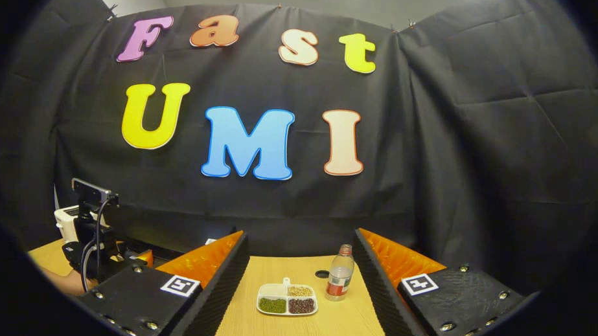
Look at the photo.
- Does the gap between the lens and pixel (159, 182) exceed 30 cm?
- yes
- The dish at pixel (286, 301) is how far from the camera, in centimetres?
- Approximately 42.9 cm.
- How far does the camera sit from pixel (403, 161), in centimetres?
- Maybe 84.9 cm.
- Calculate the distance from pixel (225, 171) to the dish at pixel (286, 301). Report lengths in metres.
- Just about 0.532 m.
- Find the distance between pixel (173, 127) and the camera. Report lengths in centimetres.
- Around 68.3 cm.
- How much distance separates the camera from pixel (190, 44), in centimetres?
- Somewhere near 68.2 cm.
